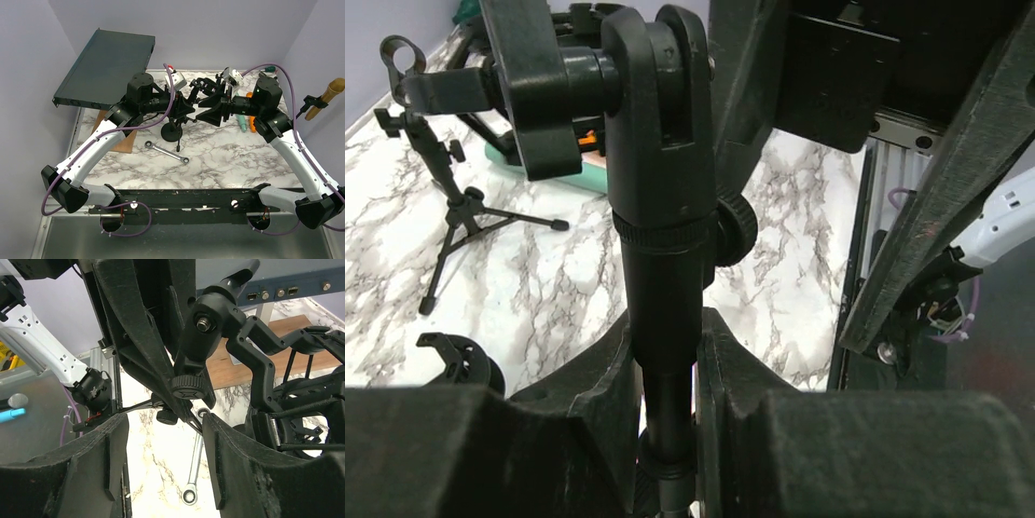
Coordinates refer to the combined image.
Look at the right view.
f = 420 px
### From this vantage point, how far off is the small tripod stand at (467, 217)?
47.9 centimetres

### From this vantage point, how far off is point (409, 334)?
46.3 centimetres

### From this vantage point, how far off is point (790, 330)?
53.4 centimetres

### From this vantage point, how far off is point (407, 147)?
58.0 centimetres

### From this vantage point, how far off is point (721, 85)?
12.4 centimetres

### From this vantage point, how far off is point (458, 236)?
52.5 centimetres

